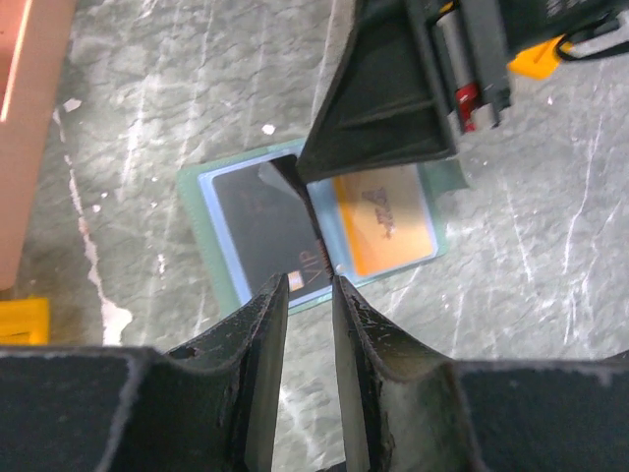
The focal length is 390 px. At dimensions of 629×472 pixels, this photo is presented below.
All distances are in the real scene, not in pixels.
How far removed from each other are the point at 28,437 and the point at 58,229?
8.69 inches

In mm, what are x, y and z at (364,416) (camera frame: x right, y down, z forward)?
(10, 34, 74)

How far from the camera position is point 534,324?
11.46 inches

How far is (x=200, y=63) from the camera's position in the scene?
0.23m

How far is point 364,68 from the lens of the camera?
16.6cm

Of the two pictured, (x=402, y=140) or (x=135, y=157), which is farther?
(x=135, y=157)

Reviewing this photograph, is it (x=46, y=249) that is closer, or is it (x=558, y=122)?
(x=46, y=249)

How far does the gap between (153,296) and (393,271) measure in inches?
6.07

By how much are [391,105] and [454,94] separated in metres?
0.03

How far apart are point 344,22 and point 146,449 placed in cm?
27.8

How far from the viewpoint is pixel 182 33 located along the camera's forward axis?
231 millimetres

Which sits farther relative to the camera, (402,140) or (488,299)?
(488,299)

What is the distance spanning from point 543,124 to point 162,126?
278mm

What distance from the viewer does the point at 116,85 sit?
222mm

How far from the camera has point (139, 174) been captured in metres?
0.23

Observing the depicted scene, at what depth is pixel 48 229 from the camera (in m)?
0.21

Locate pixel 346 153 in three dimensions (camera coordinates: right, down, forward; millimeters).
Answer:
(16, -42, 190)

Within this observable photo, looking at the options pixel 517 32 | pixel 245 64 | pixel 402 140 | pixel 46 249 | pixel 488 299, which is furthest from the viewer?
pixel 488 299

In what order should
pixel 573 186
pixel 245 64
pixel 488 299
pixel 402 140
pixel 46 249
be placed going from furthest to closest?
pixel 573 186
pixel 488 299
pixel 245 64
pixel 46 249
pixel 402 140

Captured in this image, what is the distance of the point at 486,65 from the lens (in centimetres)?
13.8

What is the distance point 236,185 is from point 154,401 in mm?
201

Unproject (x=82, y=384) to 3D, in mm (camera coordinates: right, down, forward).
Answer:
(-20, 12, 32)

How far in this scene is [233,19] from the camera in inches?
9.41
